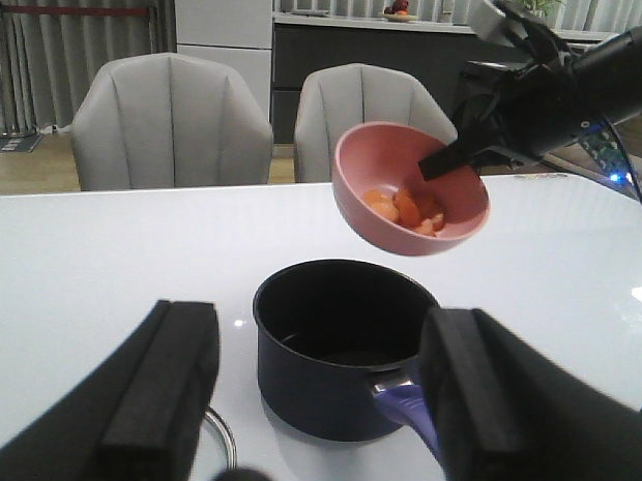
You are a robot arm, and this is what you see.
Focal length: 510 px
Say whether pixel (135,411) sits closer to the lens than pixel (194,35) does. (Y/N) Y.
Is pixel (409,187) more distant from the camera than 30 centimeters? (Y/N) Y.
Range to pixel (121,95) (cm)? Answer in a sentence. It's 122.3 centimeters away.
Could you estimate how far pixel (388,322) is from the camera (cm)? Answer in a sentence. I'd estimate 51.4 centimeters.
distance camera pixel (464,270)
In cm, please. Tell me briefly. Approximately 70.7 centimeters.
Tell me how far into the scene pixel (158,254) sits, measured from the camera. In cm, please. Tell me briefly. Around 68.7 centimeters.
